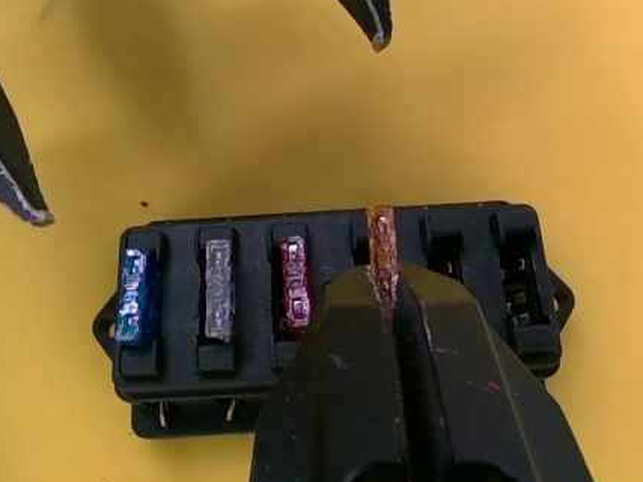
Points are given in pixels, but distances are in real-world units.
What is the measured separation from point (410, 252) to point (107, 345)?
72 mm

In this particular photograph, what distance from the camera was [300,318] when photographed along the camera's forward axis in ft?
0.41

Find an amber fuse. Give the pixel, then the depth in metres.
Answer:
(380, 243), 0.099 metres

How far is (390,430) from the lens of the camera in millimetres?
61

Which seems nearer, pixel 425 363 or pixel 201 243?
pixel 425 363

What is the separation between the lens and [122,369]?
122 mm

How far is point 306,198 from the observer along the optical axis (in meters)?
0.16

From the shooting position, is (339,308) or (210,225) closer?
(339,308)

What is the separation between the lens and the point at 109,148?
0.16 meters

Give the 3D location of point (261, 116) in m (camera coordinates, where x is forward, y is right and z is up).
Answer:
(0.164, -0.017, 0.034)

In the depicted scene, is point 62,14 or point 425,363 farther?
point 62,14

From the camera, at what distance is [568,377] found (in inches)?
5.42

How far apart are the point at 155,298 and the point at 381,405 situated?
0.253 feet

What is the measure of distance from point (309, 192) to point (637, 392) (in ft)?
0.30

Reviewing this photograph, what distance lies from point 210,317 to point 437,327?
64 millimetres

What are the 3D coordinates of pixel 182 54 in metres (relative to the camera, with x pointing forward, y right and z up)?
(0.172, -0.040, 0.054)

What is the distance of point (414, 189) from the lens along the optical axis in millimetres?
156

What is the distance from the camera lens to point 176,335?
127 millimetres
